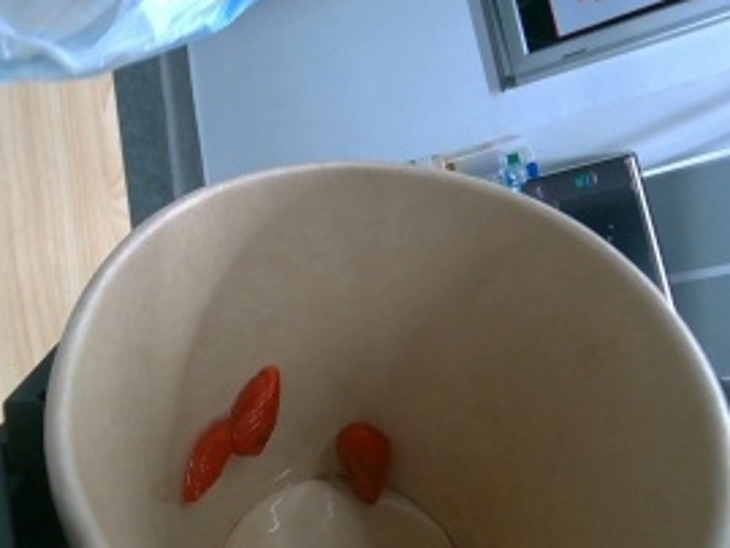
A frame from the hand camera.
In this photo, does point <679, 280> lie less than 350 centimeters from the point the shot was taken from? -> yep
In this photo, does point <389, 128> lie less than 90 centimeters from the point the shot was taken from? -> nope
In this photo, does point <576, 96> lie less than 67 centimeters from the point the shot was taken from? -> nope
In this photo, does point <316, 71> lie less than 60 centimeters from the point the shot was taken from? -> nope
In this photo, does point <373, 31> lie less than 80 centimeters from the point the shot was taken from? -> nope
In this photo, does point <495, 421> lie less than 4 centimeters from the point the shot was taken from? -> nope
